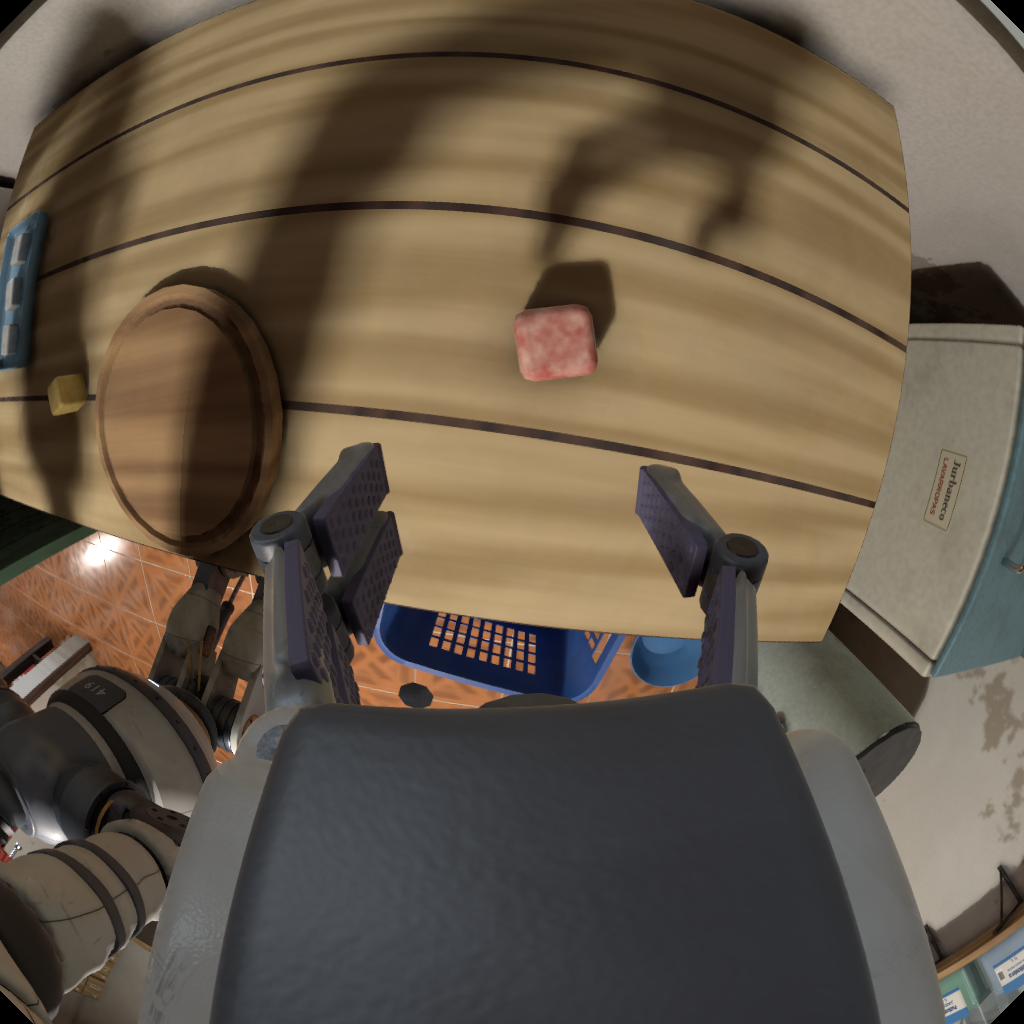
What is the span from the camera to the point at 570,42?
17.7cm

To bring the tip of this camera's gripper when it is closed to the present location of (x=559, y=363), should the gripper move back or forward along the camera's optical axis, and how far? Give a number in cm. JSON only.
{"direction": "forward", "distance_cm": 8.9}

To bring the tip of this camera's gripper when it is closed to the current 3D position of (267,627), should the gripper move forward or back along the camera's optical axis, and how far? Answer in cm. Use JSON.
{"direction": "back", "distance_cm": 6.7}

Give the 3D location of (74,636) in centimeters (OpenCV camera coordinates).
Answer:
(-246.3, 70.1, 138.0)

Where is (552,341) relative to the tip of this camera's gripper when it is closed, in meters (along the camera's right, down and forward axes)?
(0.021, -0.094, 0.085)

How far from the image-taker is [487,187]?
22.5 centimetres

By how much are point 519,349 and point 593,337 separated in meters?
0.042

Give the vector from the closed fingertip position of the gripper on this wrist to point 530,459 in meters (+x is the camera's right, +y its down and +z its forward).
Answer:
(0.011, -0.036, 0.151)

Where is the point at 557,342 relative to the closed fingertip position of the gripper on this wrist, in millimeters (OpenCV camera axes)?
(24, -93, 85)

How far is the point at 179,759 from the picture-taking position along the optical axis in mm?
358

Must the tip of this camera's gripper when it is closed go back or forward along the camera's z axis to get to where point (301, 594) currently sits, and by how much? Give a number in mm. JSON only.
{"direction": "back", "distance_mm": 64}

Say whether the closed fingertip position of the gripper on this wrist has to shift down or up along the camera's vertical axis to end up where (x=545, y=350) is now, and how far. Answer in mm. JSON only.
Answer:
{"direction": "up", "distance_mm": 89}

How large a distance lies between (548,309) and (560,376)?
0.128 feet

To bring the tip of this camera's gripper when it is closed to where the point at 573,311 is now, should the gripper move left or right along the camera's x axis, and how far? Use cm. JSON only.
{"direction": "right", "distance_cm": 3.3}

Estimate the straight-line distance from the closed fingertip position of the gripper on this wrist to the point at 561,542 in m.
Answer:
0.175

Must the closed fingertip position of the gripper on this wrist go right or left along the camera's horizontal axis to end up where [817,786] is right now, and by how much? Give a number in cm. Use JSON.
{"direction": "right", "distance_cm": 3.1}

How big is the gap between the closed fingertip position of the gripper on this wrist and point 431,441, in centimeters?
16.6

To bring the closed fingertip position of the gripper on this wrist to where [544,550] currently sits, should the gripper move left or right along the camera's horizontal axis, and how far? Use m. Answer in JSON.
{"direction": "right", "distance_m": 0.022}

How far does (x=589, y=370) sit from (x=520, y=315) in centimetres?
4.9

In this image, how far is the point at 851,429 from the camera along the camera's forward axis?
27.0 centimetres
